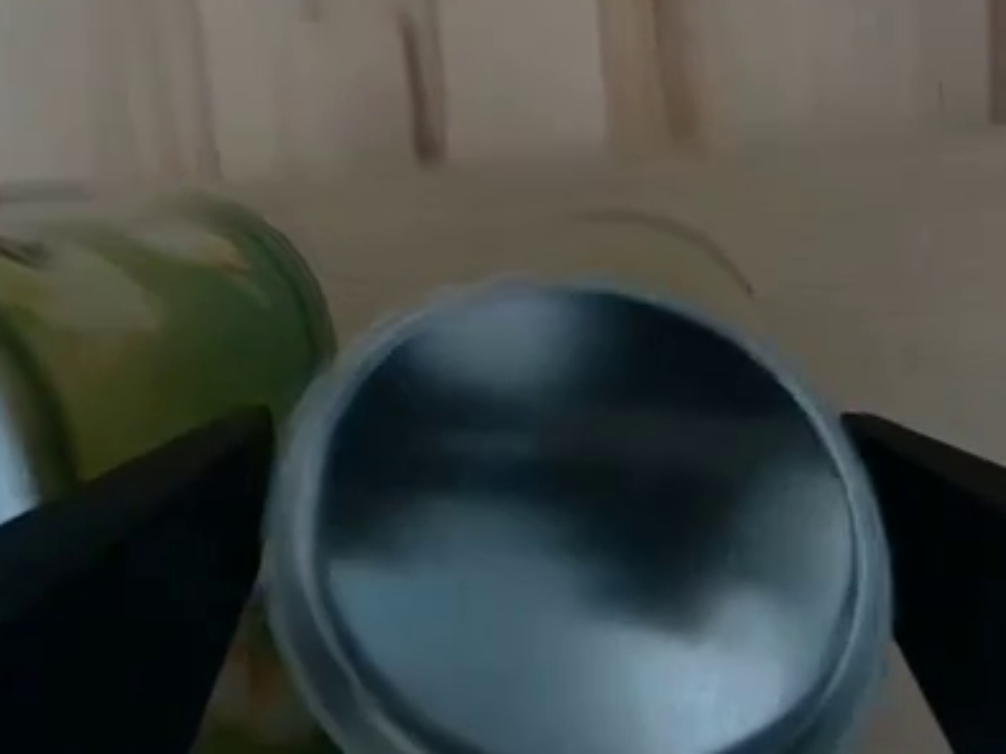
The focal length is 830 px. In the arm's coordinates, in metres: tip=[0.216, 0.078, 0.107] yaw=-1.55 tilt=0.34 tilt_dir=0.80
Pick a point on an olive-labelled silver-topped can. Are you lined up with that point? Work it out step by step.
Olive-labelled silver-topped can: at (580, 561)
Spot straight below the gripper: (575, 456)
Gap right in the image ≈ 0.005 m
Gap up in the image ≈ -0.005 m
Image right, in the arm's axes = (cos(yaw), sin(yaw)) = (cos(-1.55), sin(-1.55)) = (0.021, -1.000)
Image up, in the arm's axes = (-sin(yaw), cos(yaw)) = (1.000, 0.021)
Move = gap right * image right + gap up * image up = 0.005 * (0.021, -1.000) + (-0.005) * (1.000, 0.021) = (-0.005, -0.005) m
Goal = tip + move = (0.216, 0.078) + (-0.005, -0.005) = (0.211, 0.073) m
Distance to move = sqrt((-0.005)^2 + (-0.005)^2) = 0.007 m
Lined up (within 0.02 m)? 0.007 < 0.02, so yes
